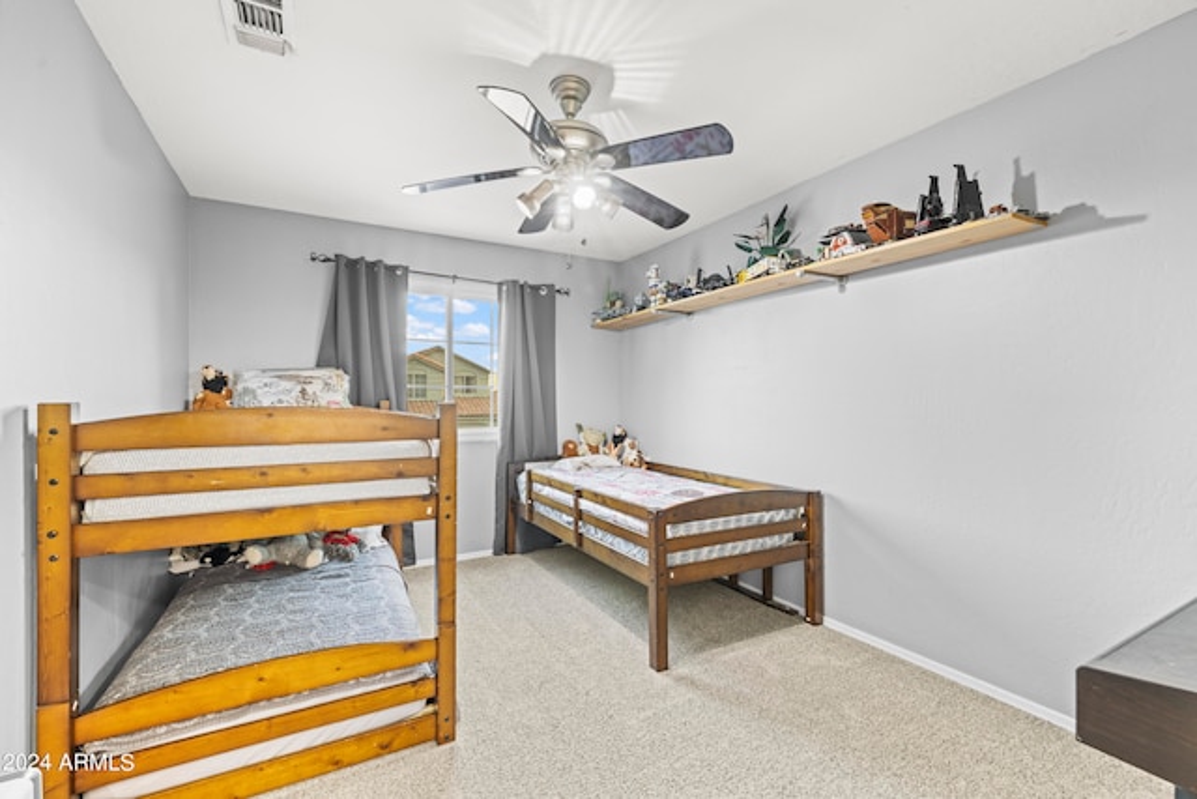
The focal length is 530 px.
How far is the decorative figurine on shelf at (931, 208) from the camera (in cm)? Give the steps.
Edges: (932, 175), (932, 231)
Actual size: about 23.9 cm
Size in the image = 231 - 175 = 56 px
Distance from the camera = focal length * actual size / size in the image = 530 * 23.9 / 56 = 226.2 cm
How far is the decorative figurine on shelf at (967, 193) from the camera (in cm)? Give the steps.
Edges: (961, 163), (961, 224)
Actual size: about 23.8 cm
Size in the image = 224 - 163 = 61 px
Distance from the camera = focal length * actual size / size in the image = 530 * 23.8 / 61 = 206.8 cm
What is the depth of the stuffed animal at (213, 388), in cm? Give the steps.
Edges: (211, 365), (211, 410)
Actual size: about 26.0 cm
Size in the image = 410 - 365 = 45 px
Distance from the camera = focal length * actual size / size in the image = 530 * 26.0 / 45 = 306.2 cm
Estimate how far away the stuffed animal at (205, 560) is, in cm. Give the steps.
Edges: (167, 561), (241, 555)
Actual size: about 36.1 cm
Size in the image = sqrt((241 - 167)^2 + (561 - 555)^2) = 74 px
Distance from the camera = focal length * actual size / size in the image = 530 * 36.1 / 74 = 258.6 cm
